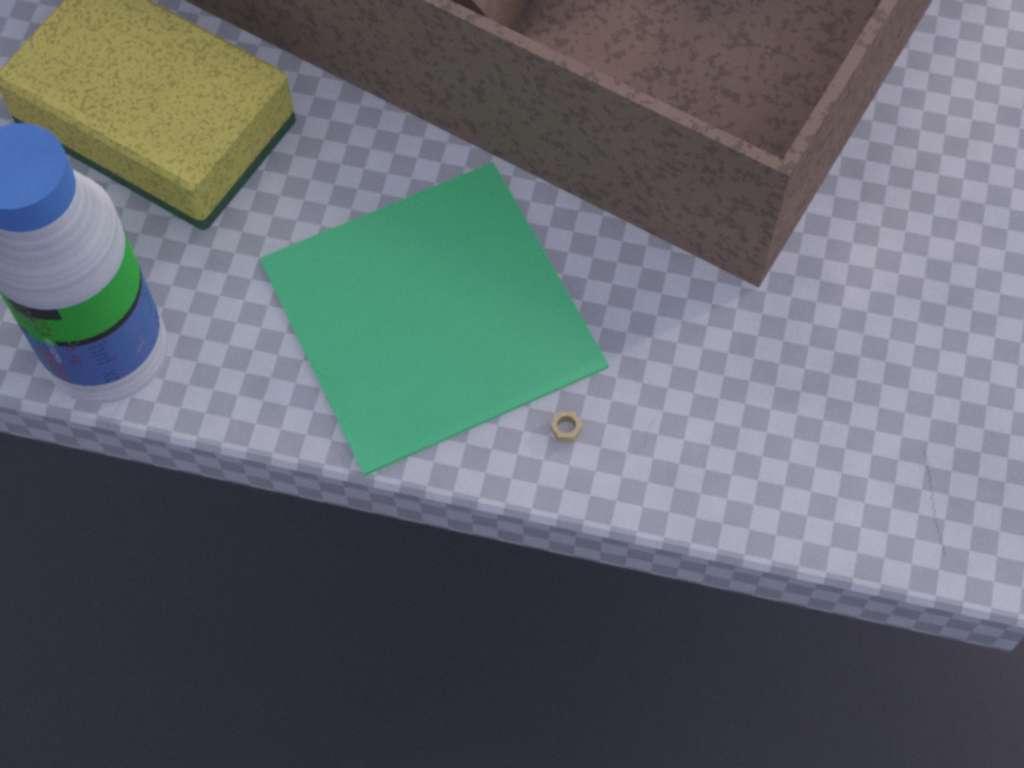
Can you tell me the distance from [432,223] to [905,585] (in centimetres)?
21.4

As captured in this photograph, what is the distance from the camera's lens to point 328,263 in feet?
1.98

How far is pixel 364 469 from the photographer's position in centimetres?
56.8

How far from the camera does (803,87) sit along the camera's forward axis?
0.64 m

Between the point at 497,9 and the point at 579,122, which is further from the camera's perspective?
the point at 497,9

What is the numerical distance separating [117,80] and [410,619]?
774 mm

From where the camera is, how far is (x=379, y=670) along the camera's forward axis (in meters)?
1.30

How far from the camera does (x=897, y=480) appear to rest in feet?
1.86

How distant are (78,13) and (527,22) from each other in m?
0.17

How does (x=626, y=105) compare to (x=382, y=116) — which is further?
(x=382, y=116)

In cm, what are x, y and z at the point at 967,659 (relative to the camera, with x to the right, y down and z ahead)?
(35.9, 21.7, 129.9)

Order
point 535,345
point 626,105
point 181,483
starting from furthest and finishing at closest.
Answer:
point 181,483 > point 535,345 > point 626,105

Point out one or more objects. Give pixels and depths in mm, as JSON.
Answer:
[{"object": "bottle", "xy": [73, 274], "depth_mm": 507}, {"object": "sponge", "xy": [150, 102], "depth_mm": 600}]

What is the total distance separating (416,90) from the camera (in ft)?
2.03

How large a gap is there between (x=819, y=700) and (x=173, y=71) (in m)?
0.85

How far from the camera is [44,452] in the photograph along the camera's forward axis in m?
1.38

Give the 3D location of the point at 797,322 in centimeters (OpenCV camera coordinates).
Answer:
(10.3, -2.2, 59.5)

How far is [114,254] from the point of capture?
0.52m
